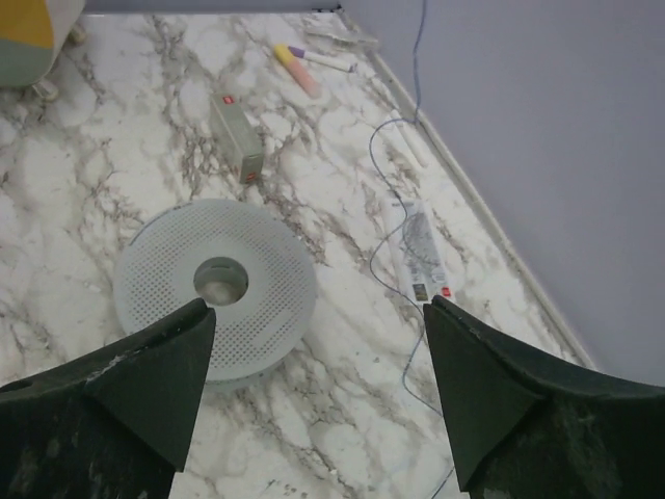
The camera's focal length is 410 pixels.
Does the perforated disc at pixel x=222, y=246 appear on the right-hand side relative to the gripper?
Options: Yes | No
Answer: No
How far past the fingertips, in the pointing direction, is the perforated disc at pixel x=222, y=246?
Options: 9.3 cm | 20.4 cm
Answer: 20.4 cm
